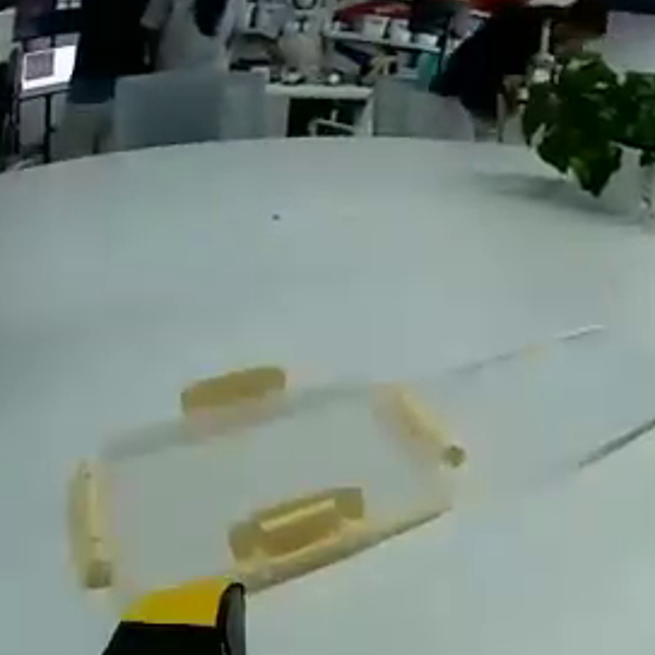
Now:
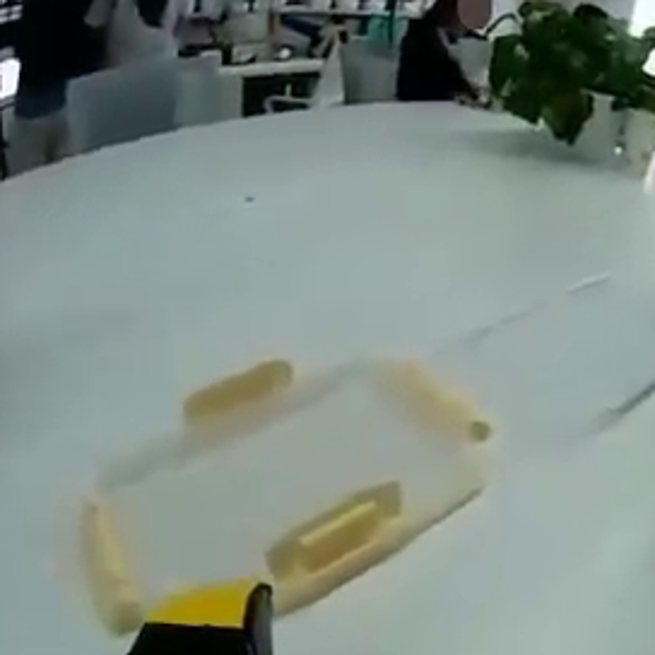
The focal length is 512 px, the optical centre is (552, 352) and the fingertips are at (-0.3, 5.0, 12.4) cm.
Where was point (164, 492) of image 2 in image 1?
[153, 470]
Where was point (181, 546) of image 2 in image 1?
[159, 519]
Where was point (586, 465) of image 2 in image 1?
[555, 500]
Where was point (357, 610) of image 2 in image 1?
[316, 602]
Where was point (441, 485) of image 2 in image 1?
[409, 500]
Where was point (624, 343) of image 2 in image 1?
[616, 390]
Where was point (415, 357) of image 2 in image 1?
[402, 383]
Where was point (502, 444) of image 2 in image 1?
[473, 471]
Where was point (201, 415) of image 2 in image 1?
[196, 407]
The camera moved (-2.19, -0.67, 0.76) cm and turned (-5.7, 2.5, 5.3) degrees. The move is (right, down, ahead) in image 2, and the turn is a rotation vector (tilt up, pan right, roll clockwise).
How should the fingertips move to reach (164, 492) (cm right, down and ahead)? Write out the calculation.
In image 1: (153, 470)
Lens distortion: too large to triangulate
Depth ≈ 18.6 cm
Right of the camera ≈ -18.6 cm
Down from the camera ≈ 6.7 cm
Offset = (right, down, depth) − fingertips = (-18.6, 6.7, 18.6) − (-0.3, 5.0, 12.4) = (-18.3, 1.7, 6.2) cm
If I closed now, would that point be between the fingertips? no
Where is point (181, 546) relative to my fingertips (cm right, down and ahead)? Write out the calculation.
In image 1: (159, 519)
Lens distortion: too large to triangulate
Depth ≈ 16.7 cm
Right of the camera ≈ -16.1 cm
Down from the camera ≈ 8.4 cm
Offset = (right, down, depth) − fingertips = (-16.1, 8.4, 16.7) − (-0.3, 5.0, 12.4) = (-15.8, 3.4, 4.3) cm
If I closed now, would that point be between the fingertips? no
